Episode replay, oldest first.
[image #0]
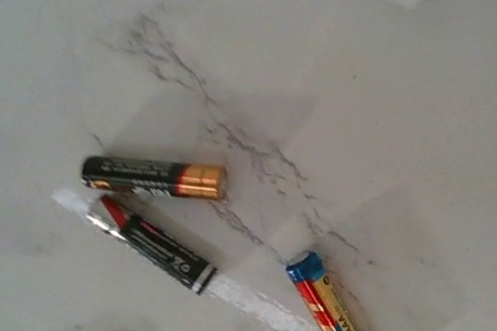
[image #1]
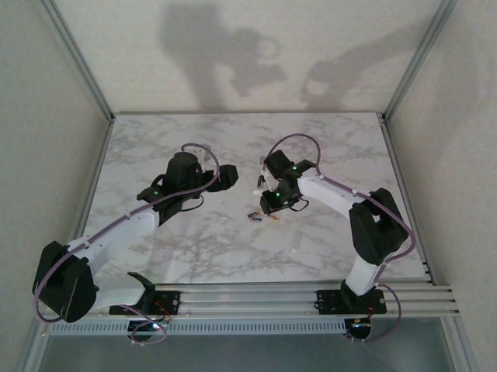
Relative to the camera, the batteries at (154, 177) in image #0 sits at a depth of 14.2 centimetres.
